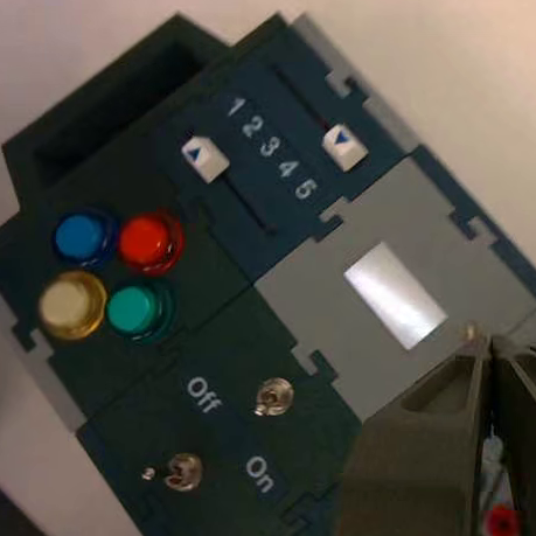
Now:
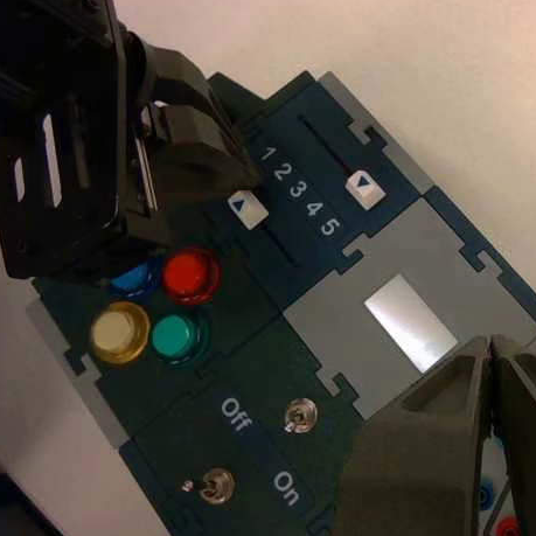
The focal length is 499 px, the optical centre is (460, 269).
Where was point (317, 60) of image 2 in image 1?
[294, 5]
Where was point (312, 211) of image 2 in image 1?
[285, 172]
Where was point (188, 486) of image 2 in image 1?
[149, 473]
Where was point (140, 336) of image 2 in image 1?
[96, 310]
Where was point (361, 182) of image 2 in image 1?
[339, 139]
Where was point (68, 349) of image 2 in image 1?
[15, 324]
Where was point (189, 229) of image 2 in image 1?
[149, 191]
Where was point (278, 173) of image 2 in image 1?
[248, 128]
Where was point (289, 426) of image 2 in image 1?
[261, 408]
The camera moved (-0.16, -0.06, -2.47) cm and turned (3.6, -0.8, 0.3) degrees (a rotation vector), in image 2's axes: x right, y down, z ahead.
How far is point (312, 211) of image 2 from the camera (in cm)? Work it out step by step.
In image 1: (285, 172)
Lens distortion: small
With the camera's turn undone = (285, 172) rotated by (-3.6, 0.8, -0.3) degrees = (294, 205)
Shift in x = 294 - 312 = -18 px
Pixels from centre = 294 - 460 = -166 px
Depth = (focal length × move right - pixels from centre × move ahead) / shift = (499 × (-0.16) - (-166) × (-2.47)) / (-18) = (-79.84 - 410.02) / (-18) = -489.86 / (-18) = 27.2 cm
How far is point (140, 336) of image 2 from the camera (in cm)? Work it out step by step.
In image 1: (96, 310)
Lens distortion: too large to triangulate
Depth ≈ 26.1 cm
